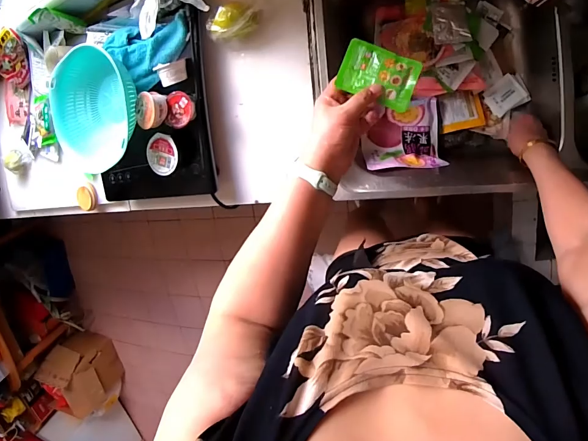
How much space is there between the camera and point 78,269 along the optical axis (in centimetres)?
219.8

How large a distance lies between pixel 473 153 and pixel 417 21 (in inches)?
11.33

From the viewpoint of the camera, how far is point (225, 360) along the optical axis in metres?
0.316

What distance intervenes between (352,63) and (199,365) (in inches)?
15.31

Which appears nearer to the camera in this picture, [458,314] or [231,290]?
[458,314]

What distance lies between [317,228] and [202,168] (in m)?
0.282

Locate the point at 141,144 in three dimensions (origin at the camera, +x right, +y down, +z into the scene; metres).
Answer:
(-0.273, -0.125, 0.612)

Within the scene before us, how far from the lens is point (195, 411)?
0.248 metres

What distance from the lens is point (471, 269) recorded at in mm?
319

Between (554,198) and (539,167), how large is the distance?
83mm

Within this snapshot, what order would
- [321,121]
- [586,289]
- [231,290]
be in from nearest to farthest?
[586,289], [231,290], [321,121]

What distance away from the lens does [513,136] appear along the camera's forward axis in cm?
53.6

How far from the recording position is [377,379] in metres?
0.249

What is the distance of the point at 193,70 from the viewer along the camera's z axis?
573 millimetres

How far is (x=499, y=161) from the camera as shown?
670 millimetres

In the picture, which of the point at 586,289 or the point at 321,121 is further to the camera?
the point at 321,121

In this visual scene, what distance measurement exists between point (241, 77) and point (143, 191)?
29.3 cm

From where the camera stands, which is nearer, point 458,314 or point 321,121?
point 458,314

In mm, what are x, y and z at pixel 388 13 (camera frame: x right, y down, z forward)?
(167, -404, 633)

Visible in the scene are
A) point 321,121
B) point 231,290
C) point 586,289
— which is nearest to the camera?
point 586,289

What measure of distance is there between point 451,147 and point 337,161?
35.3 cm

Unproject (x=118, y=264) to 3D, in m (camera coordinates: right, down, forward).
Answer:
(-1.042, 0.258, 2.011)

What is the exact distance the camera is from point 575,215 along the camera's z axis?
340 mm
